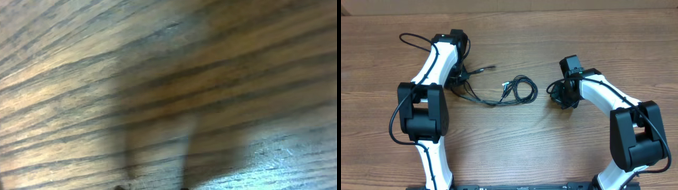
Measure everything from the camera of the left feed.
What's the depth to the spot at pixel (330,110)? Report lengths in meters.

0.082 meters

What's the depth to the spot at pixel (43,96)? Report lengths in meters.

0.099 meters

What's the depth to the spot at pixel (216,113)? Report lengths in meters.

0.089 meters

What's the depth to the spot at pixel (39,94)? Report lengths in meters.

0.099 meters

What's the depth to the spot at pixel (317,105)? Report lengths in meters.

0.082 meters

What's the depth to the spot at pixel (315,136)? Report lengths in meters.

0.086 meters

